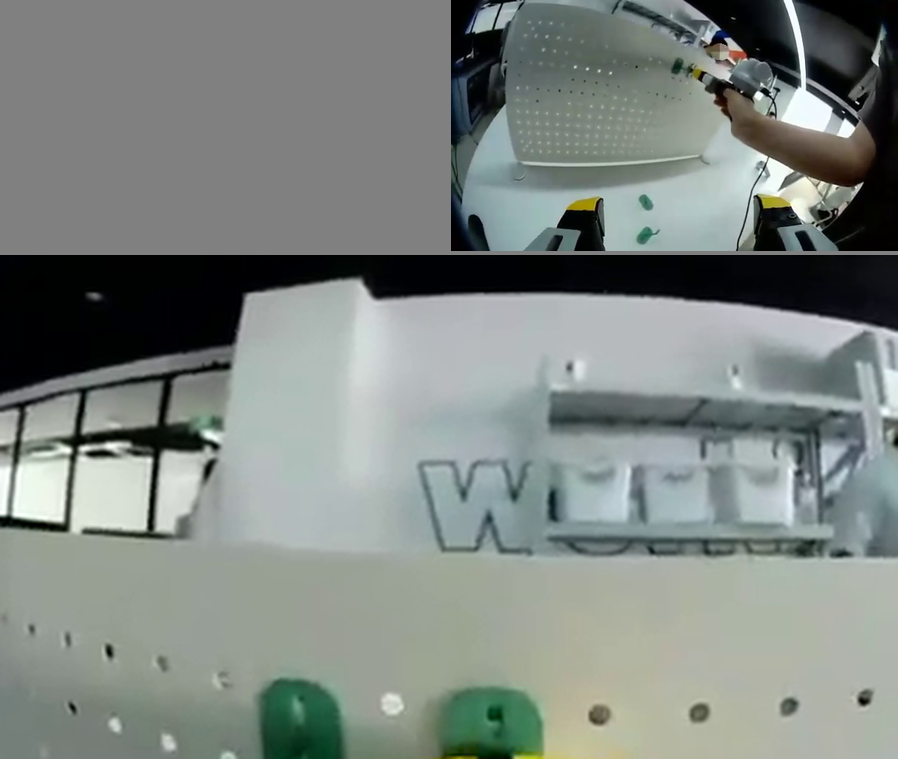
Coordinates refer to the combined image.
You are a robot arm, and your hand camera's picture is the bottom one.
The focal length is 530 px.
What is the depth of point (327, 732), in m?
0.125
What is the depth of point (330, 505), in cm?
248.8
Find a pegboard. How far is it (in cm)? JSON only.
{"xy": [759, 717], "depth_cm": 11.6}
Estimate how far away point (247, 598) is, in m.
0.132
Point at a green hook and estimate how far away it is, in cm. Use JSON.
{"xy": [490, 725], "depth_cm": 12.0}
